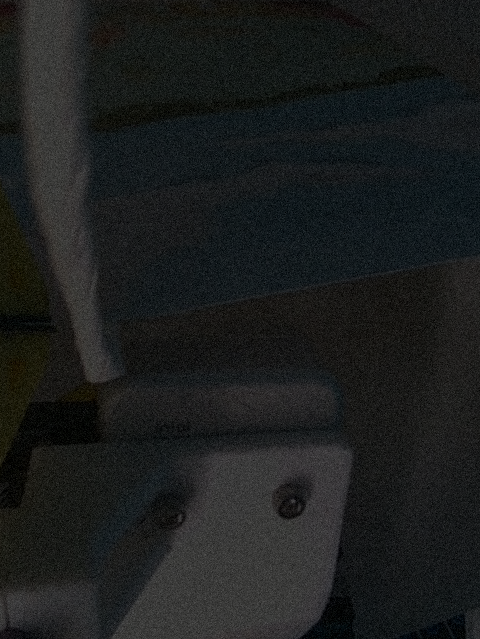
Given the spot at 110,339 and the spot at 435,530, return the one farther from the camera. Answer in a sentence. Comparing the spot at 435,530 and the spot at 110,339, the more distant object is the spot at 435,530.
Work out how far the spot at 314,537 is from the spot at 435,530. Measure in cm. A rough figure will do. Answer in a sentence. A straight line from the spot at 314,537 to the spot at 435,530 would be 13 cm long.
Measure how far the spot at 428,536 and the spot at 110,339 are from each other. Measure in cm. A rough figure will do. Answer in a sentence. Going straight from the spot at 428,536 to the spot at 110,339 covers 17 cm.
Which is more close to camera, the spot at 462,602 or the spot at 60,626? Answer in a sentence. For the spot at 462,602 versus the spot at 60,626, closer to the camera is the spot at 60,626.
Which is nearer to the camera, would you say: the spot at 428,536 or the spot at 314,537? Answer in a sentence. Weighing the spot at 428,536 against the spot at 314,537 for camera distance, the nearer is the spot at 314,537.
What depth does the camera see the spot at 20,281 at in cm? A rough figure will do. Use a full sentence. The distance from the camera to the spot at 20,281 comes out to 8 cm.
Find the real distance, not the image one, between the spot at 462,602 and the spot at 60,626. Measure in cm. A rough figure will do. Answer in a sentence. A straight line from the spot at 462,602 to the spot at 60,626 would be 17 cm long.
